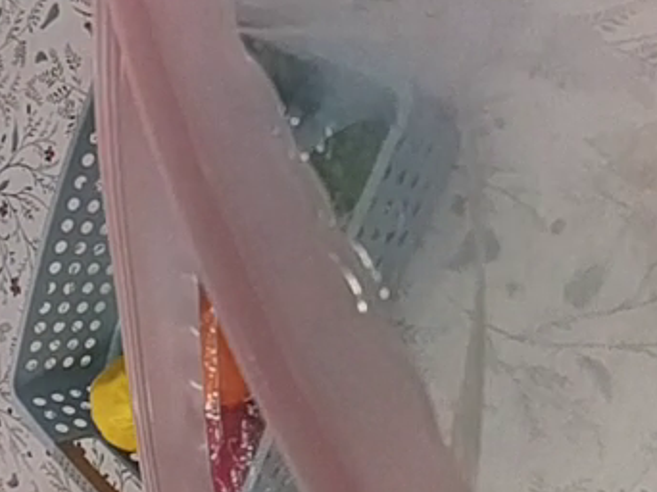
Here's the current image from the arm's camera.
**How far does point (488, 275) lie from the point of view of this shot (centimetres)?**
30.8 cm from the camera.

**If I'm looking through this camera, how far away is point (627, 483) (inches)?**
Around 10.9 in.

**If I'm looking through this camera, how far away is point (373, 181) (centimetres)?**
It's roughly 29.7 cm from the lens.

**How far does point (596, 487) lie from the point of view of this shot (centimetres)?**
Around 28.4 cm.

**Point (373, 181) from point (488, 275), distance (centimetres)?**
The distance is about 7.2 cm.

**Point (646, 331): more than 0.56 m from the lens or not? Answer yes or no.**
no

